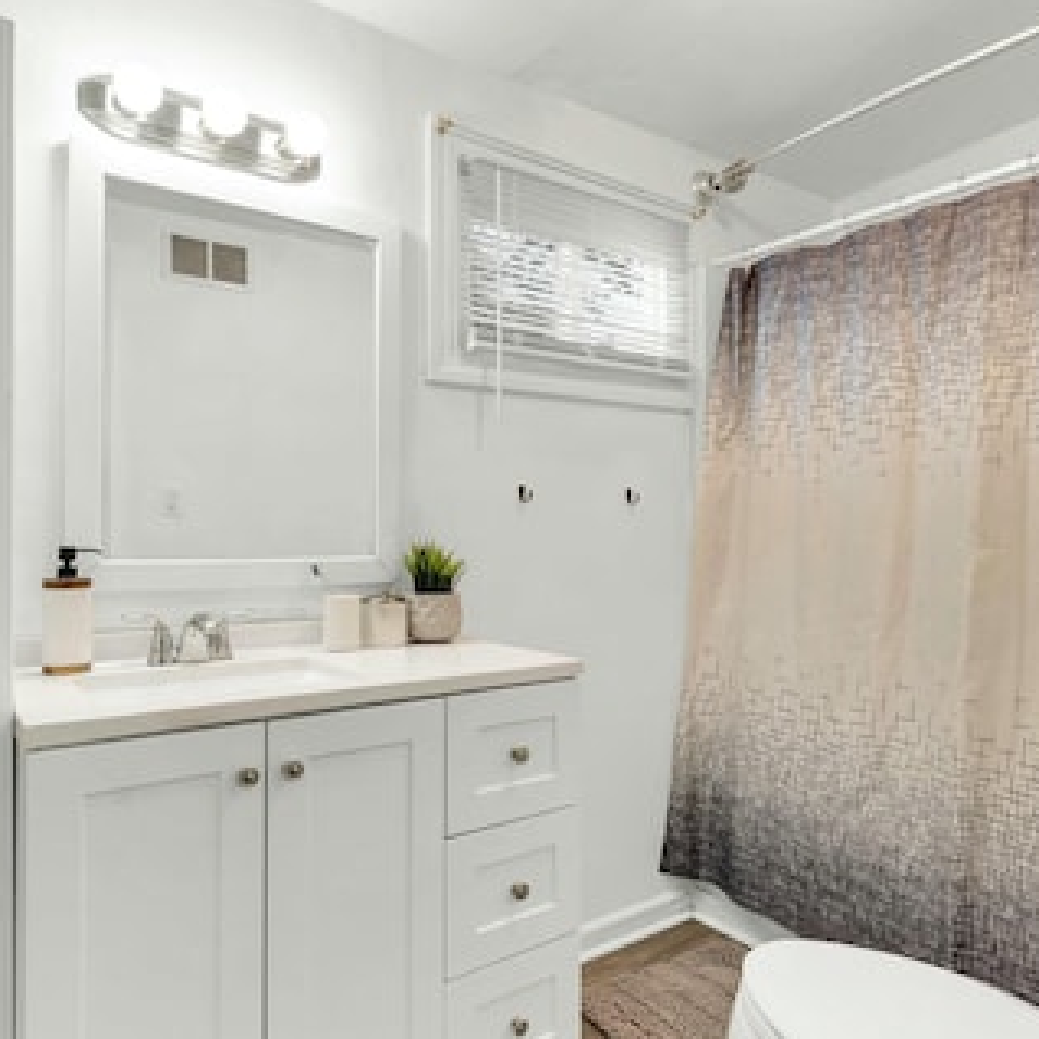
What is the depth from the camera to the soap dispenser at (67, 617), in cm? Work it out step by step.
Edge pixels: (67, 544), (66, 675)
Physical size parallel to the image plane: about 23.6 cm
Apparent size = sqrt((67 - 66)^2 + (675 - 544)^2) = 131 px
Focal length: about 800 px
Distance = focal length * physical size / apparent size = 800 * 23.6 / 131 = 144.1 cm
